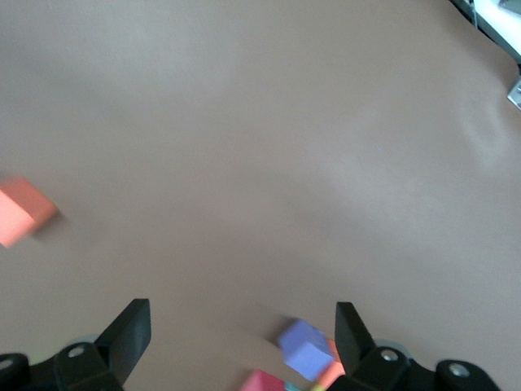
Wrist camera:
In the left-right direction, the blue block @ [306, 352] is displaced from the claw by 0.082 m to the right.
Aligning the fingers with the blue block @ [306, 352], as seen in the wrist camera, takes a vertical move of 0.224 m down.
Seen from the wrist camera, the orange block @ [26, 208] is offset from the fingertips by 0.323 m to the left.
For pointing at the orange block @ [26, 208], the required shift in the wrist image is up.
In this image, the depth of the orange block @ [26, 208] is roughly 0.440 m.
